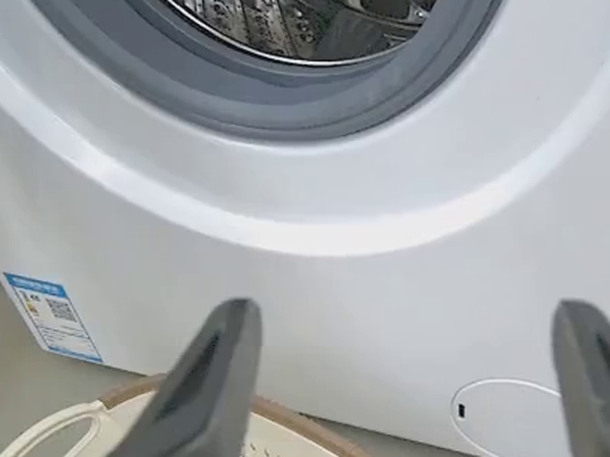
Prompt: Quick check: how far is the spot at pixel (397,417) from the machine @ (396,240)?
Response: 198 millimeters

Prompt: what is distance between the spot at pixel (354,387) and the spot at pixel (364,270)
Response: 141 millimeters

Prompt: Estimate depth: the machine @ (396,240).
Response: 489 millimeters

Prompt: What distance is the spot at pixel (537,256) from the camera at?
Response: 444 millimeters

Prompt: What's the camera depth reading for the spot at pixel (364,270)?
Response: 515 millimeters

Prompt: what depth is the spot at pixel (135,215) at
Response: 580 millimeters

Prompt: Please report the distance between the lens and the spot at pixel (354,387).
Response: 610 millimeters

